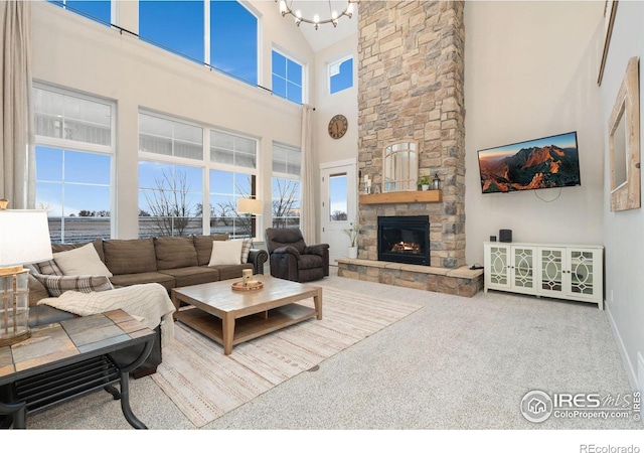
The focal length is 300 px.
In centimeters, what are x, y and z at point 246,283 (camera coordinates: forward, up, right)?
(299, -56, -75)

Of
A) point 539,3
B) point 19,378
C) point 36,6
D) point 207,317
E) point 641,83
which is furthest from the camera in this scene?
point 539,3

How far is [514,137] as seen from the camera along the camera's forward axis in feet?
14.2

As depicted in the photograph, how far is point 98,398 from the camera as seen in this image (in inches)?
68.9

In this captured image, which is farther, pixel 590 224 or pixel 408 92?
pixel 408 92

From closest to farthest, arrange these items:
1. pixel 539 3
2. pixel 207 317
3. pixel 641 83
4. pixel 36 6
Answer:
pixel 641 83 → pixel 207 317 → pixel 36 6 → pixel 539 3

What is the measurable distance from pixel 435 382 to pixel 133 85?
16.7ft

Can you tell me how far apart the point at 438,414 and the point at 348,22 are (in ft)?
23.1

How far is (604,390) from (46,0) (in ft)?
21.0

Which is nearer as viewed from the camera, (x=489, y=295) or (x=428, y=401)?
(x=428, y=401)

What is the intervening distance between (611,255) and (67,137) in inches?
246

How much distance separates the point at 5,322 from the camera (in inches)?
52.9

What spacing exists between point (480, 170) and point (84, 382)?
4.78 m

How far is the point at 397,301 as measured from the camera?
3.82 m

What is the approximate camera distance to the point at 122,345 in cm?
138

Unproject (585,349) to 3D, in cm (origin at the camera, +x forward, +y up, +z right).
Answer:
(237, -97, 207)

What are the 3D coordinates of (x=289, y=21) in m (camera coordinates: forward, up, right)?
(6.50, 4.41, -0.71)

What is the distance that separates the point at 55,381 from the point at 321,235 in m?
5.58

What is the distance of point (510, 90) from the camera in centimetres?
436

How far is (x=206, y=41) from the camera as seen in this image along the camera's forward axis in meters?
5.16

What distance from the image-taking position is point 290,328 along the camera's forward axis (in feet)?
9.30

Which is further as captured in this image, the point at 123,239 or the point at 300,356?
the point at 123,239

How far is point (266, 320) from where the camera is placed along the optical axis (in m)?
2.85
